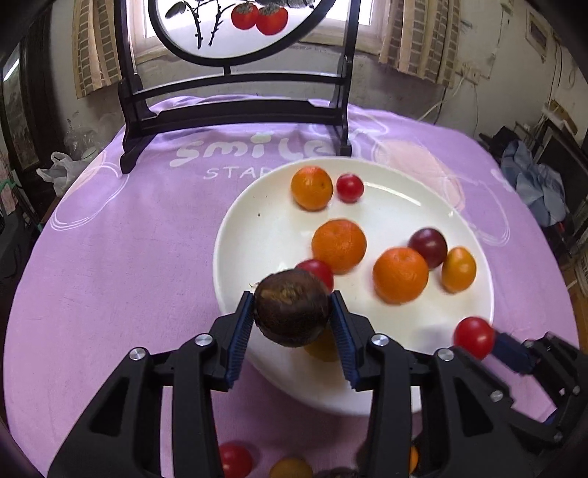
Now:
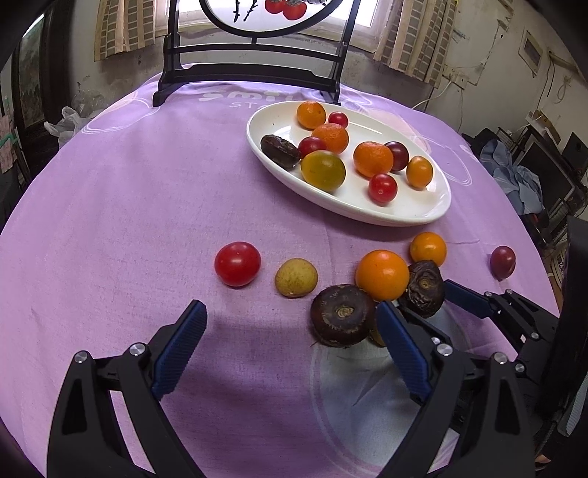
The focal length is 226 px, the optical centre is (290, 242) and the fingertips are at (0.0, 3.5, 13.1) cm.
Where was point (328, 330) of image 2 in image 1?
out of view
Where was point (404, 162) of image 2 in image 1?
[440, 259]
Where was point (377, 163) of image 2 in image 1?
[406, 290]
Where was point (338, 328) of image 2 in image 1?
out of view
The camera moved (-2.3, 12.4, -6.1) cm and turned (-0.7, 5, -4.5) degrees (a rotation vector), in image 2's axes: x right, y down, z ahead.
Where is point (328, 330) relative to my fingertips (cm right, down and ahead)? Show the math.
Match in image 1: out of view, so can't triangulate
Estimated depth ≈ 12.5 cm
Right of the camera ≈ 2.2 cm
Down from the camera ≈ 5.2 cm
From the fingertips = (right, down, depth) − fingertips = (2.2, 5.2, 12.5) − (0.0, 3.5, 13.1) = (2.2, 1.7, -0.6) cm
If I closed now, would that point be between the fingertips? maybe
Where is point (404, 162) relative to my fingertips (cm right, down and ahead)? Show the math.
Match in image 1: (440, 259)
Lens distortion: too large to triangulate
Estimated depth ≈ 24.4 cm
Right of the camera ≈ 14.1 cm
Down from the camera ≈ -10.0 cm
From the fingertips = (right, down, depth) − fingertips = (14.1, -10.0, 24.4) − (0.0, 3.5, 13.1) = (14.1, -13.5, 11.3) cm
If I closed now, would that point be between the fingertips? no
